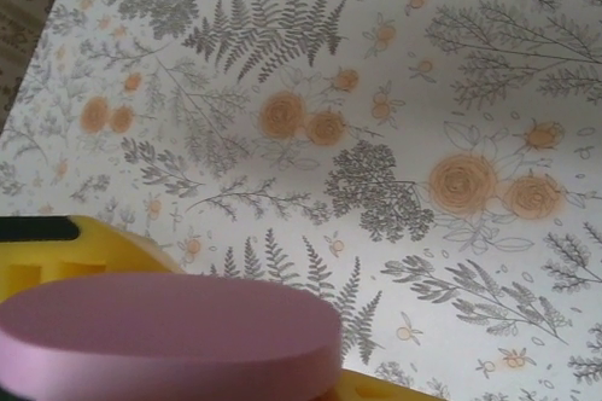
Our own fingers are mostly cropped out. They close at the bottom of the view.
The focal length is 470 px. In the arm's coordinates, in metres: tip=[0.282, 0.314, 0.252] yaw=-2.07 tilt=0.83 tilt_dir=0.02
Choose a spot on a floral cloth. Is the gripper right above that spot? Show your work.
Floral cloth: at (378, 116)
Where the gripper would land: (260, 391)
Gap right in the image ≈ -0.022 m (measured in the arm's xy plane; from this camera angle, the point appears right of the landing spot)
Gap up in the image ≈ 0.164 m
Image right, in the arm's axes = (cos(yaw), sin(yaw)) = (cos(-2.07), sin(-2.07)) = (-0.479, -0.878)
Image up, in the arm's axes = (-sin(yaw), cos(yaw)) = (0.878, -0.479)
Move = gap right × image right + gap up × image up = -0.022 × (-0.479, -0.878) + 0.164 × (0.878, -0.479) = (0.155, -0.059) m
New position = tip + move = (0.282, 0.314) + (0.155, -0.059) = (0.437, 0.255) m
Distance to move = √(0.155² + (-0.059)²) = 0.166 m
Lined up (within 0.02 m)? 0.166 ≥ 0.02, so no
